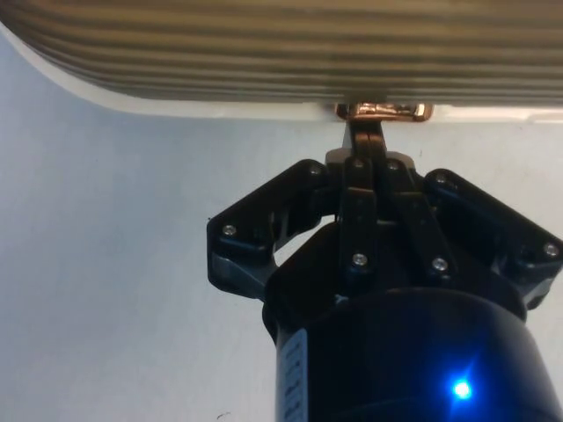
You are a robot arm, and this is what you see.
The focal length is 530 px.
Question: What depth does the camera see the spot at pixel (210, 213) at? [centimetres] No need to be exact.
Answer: approx. 43 cm

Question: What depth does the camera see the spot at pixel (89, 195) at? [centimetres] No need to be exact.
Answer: approx. 42 cm

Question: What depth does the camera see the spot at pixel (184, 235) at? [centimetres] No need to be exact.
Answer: approx. 44 cm

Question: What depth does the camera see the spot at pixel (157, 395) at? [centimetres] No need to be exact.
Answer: approx. 52 cm

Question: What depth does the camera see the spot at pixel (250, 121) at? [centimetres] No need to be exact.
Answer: approx. 40 cm

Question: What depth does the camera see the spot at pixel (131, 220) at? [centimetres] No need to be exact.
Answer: approx. 43 cm

